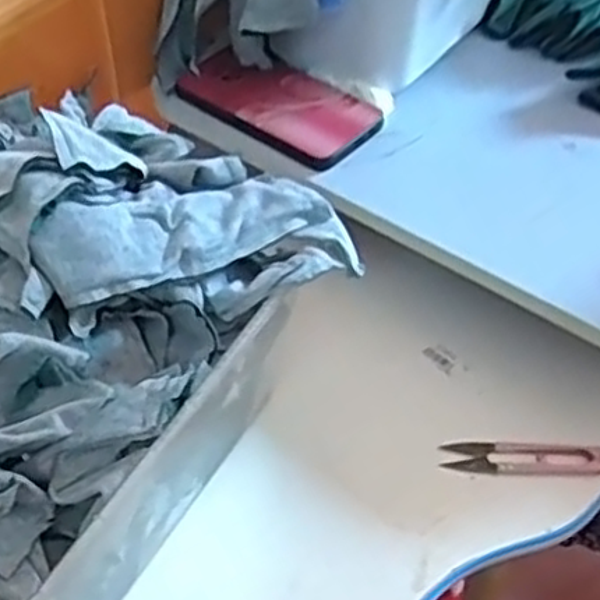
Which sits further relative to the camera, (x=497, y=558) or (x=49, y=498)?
(x=497, y=558)

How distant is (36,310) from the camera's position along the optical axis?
422 millimetres

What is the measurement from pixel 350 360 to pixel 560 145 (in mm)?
241

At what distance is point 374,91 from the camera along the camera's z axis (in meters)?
0.744

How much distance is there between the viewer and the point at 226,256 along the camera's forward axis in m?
0.496

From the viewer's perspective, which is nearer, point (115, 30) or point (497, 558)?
point (497, 558)

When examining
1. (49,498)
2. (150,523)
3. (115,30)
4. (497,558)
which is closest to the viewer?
(49,498)

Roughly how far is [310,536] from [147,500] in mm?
132

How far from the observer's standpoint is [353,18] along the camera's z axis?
0.705 m

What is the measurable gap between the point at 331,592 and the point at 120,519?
0.155 m

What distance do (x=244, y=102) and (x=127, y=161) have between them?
0.263 m

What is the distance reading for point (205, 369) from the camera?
1.497ft

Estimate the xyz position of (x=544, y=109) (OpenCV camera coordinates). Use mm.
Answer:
(189, -145, 754)

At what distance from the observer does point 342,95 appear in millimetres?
730

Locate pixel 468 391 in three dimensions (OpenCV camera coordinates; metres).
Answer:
(0.116, 0.067, 0.632)

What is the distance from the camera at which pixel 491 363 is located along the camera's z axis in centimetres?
64.1

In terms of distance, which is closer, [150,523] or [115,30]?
[150,523]

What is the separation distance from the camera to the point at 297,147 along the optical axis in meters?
0.692

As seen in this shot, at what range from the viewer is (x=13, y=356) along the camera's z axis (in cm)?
40.4

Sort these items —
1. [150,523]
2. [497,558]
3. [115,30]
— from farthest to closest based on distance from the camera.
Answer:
[115,30] > [497,558] > [150,523]

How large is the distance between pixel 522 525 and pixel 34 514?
309 mm

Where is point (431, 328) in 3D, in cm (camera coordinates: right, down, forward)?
(9.4, 2.4, 65.8)

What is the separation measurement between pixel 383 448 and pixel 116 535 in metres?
0.216
